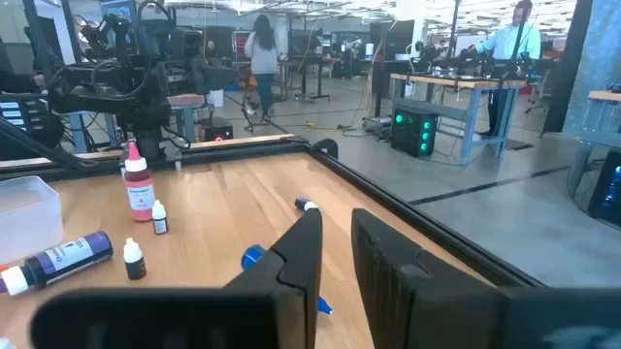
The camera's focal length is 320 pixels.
[request] Need depth of the spot at [226, 248] from the camera. Give it in metres. A rough figure will do. Digits only.
[reply] 0.4
[request] Need to know how much deeper the spot at [559, 80] is than the spot at [427, 333]. Give it in metres. A rough figure will do. Digits only.
[reply] 3.6
[request] Does the gap between the lens and the spot at [504, 230] exceed 4.6m? Answer yes or no.
[reply] no
[request] distance from camera to the spot at [297, 93]? Give it in metres. A rough figure will do. Digits only.
[reply] 4.6
[request] Estimate the distance that separates the spot at [75, 264] and the spot at [297, 93]. Give it in metres. A rough figure will do. Digits only.
[reply] 4.4
[request] Quick one: depth of the spot at [75, 264]? Give it in metres. A rough figure will do. Digits only.
[reply] 0.4
[request] At what distance from the camera does the spot at [500, 186] appear? Give it in metres. A rough figure will do. Digits only.
[reply] 2.7
